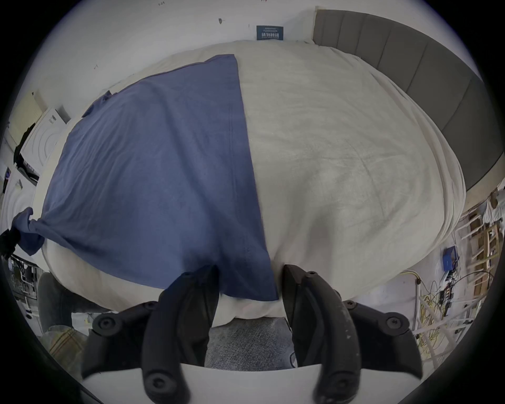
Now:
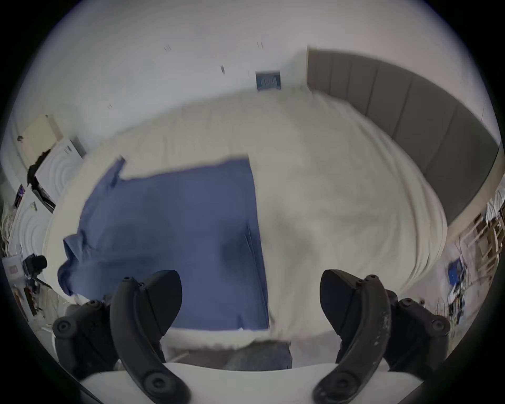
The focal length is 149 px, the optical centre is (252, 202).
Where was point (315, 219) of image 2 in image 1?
[334, 134]
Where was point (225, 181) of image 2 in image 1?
[207, 93]
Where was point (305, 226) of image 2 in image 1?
[320, 139]
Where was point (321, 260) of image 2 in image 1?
[351, 189]
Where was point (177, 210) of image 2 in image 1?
[140, 129]
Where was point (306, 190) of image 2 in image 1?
[316, 104]
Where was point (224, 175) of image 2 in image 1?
[207, 88]
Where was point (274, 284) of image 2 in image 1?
[274, 222]
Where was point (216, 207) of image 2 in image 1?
[189, 116]
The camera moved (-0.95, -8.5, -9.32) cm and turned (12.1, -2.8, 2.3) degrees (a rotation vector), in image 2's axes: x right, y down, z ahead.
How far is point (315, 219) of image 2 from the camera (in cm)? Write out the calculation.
In image 1: (334, 134)
Lens distortion: too large to triangulate
Depth by eye ≈ 25.7 cm
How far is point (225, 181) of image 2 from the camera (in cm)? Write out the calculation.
In image 1: (207, 93)
Lens distortion: too large to triangulate
Depth by eye ≈ 32.4 cm
